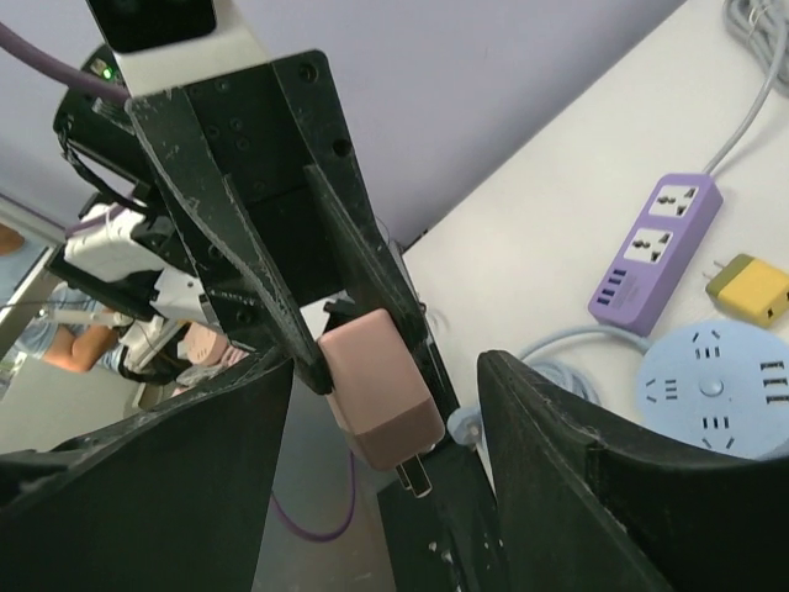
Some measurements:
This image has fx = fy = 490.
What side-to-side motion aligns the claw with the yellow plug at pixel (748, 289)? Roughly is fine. 0.27 metres to the right
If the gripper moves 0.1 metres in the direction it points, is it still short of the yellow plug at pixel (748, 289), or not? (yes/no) yes
